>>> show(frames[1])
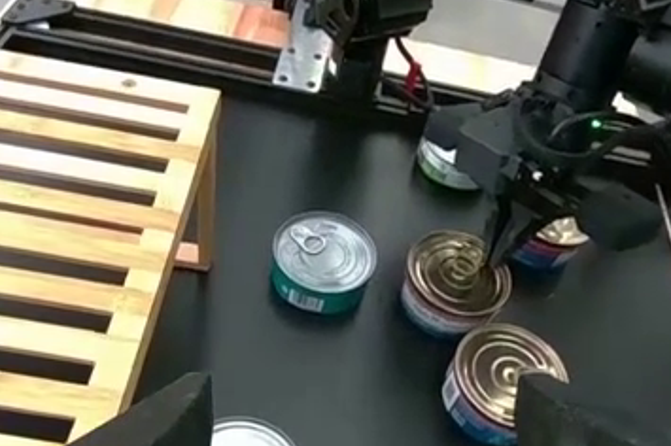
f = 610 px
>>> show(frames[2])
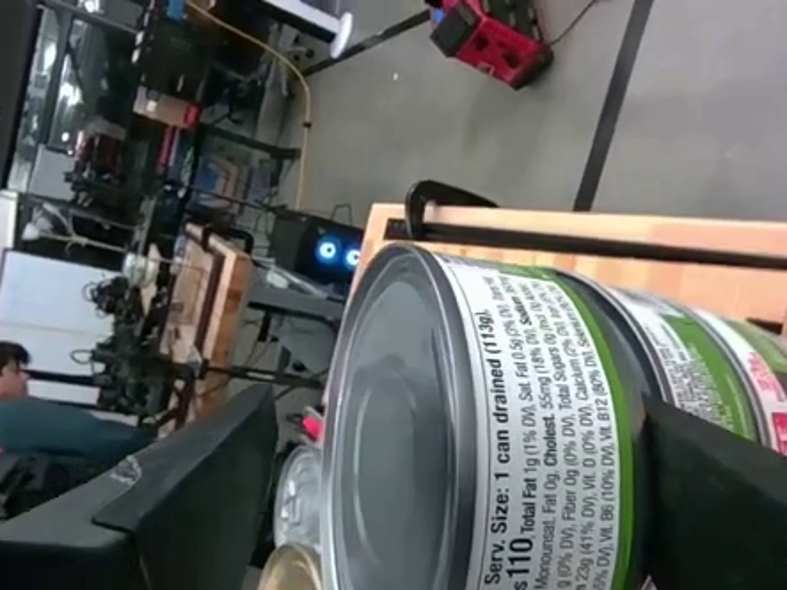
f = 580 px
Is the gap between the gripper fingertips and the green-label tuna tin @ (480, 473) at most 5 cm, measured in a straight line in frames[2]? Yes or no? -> Yes
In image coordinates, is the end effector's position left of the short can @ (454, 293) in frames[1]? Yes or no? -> Yes
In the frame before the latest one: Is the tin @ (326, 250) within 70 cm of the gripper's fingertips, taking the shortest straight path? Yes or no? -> Yes
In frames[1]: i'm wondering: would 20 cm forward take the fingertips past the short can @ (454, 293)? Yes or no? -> No
